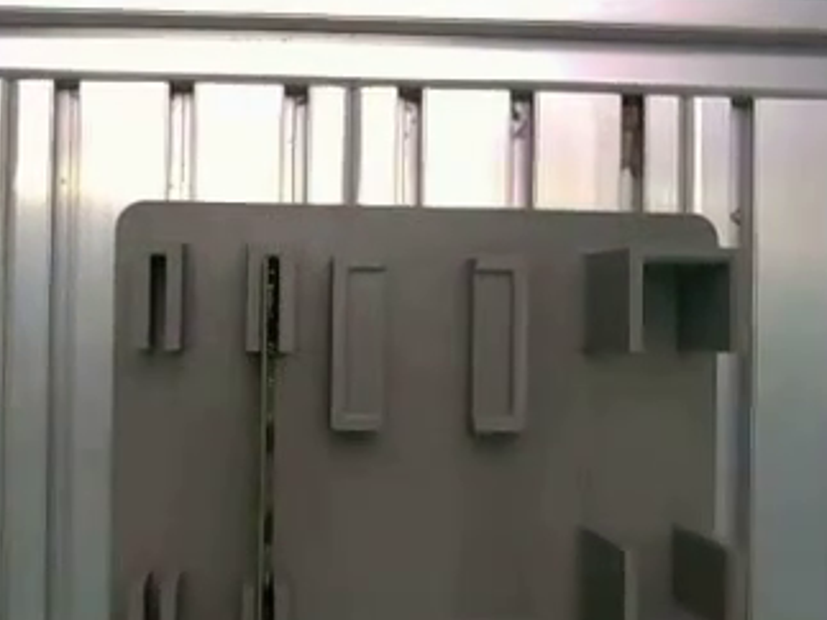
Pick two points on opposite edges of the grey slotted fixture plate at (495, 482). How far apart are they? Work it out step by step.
Physical size ≈ 20.6 cm
Edge pixels: (113, 487), (712, 493)
Size in pixels = √((712 − 113)² + (493 − 487)²) = 599 px
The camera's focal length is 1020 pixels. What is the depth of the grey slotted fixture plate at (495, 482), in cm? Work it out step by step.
Depth = focal length × physical size ÷ size in pixels = 1020 × 20.6 ÷ 599 = 35.1 cm
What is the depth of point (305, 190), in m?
0.355
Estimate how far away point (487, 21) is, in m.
0.355
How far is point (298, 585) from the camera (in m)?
0.343
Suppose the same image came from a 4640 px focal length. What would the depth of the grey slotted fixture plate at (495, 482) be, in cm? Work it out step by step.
Depth = focal length × physical size ÷ size in pixels = 4640 × 20.6 ÷ 599 = 159.6 cm
